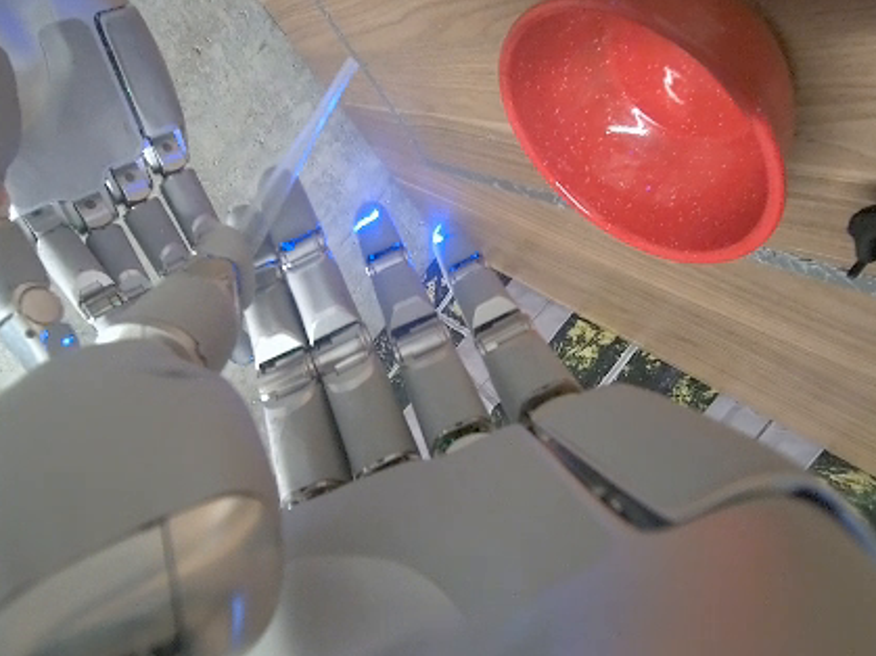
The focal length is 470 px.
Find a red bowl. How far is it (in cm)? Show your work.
Pixel: (644, 76)
Endpoints: (511, 120), (793, 120)
Span in the image = 793 - 511 = 282 px
Actual span ~ 14.5 cm
Distance from the camera = focal length * actual span / span in the image = 470 * 14.5 / 282 = 24.2 cm
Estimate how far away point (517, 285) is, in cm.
80.8
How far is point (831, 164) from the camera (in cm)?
22.7
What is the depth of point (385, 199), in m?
0.910
